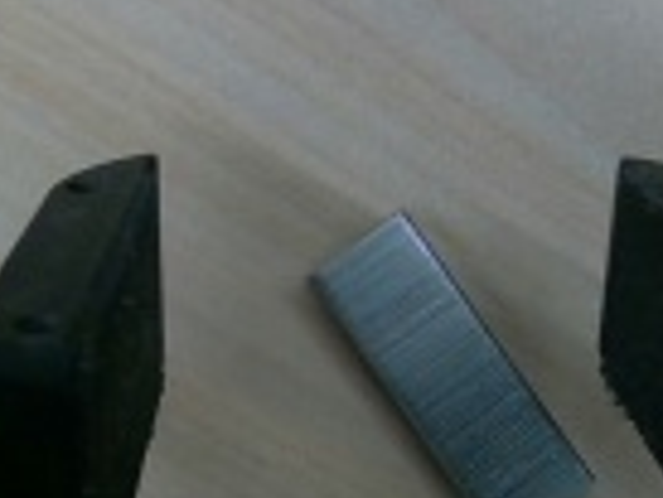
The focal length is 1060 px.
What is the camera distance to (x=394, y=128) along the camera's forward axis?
124 millimetres

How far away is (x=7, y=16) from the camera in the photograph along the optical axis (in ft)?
0.398

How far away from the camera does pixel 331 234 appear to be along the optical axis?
12.4 centimetres

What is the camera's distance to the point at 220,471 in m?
0.124

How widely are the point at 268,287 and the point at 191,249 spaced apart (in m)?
0.010

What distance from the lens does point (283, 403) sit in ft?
0.407

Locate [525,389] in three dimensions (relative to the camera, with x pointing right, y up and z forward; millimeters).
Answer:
(22, -16, 122)

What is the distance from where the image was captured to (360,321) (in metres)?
0.121

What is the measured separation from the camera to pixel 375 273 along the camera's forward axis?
12.0cm

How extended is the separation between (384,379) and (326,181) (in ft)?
0.078

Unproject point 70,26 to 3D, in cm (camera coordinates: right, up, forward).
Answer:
(-3.1, 2.6, 12.2)

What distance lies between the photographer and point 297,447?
12.4 cm

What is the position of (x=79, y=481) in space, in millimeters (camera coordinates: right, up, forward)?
(-17, -15, 71)

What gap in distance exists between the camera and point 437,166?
0.125 metres

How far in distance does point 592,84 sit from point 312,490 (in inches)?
2.29
